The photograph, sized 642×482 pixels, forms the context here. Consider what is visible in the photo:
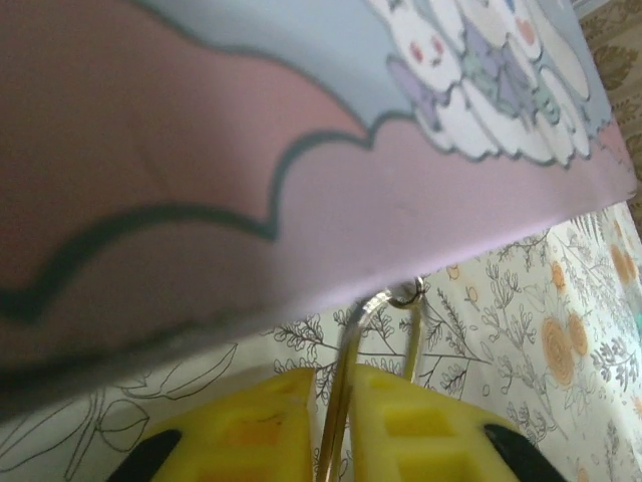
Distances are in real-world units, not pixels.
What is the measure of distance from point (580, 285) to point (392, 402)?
0.274 meters

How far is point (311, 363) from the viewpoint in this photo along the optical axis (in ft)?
0.368

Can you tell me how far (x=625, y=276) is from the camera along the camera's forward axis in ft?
1.238

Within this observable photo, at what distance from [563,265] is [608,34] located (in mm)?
484

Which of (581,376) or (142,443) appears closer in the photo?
(142,443)

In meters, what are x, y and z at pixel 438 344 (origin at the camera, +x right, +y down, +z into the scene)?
(0.045, 0.041, 0.154)

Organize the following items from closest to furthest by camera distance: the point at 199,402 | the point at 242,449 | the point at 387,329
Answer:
1. the point at 242,449
2. the point at 199,402
3. the point at 387,329

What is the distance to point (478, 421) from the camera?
65 millimetres

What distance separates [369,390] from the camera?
7.7 centimetres

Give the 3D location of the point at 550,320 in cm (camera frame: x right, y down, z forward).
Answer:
(13.4, 4.7, 23.0)

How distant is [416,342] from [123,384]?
10.1 cm

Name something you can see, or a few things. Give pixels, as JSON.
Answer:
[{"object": "pale blue tin", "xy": [301, 201]}]

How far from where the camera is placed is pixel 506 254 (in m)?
0.216

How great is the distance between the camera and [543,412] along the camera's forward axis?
0.194 m

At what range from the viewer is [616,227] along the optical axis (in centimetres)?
41.1

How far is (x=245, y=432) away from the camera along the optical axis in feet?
0.242

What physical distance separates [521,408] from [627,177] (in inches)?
4.87

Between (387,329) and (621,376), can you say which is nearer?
(387,329)
